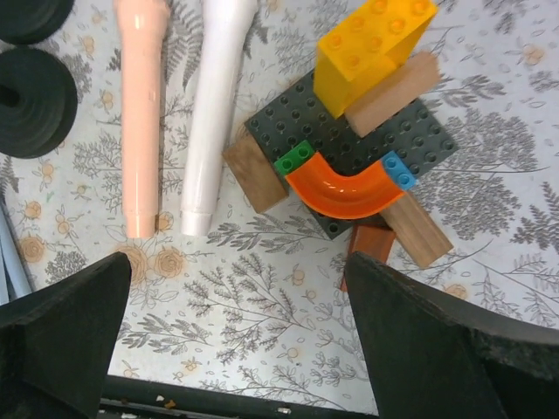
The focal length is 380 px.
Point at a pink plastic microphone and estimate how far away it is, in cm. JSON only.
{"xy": [134, 26], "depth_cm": 31.8}
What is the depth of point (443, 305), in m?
0.09
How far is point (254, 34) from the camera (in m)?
0.34
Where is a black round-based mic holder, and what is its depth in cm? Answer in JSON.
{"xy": [26, 128], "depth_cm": 36.0}
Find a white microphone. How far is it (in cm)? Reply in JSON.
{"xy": [213, 100], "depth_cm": 31.3}
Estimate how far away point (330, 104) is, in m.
0.30
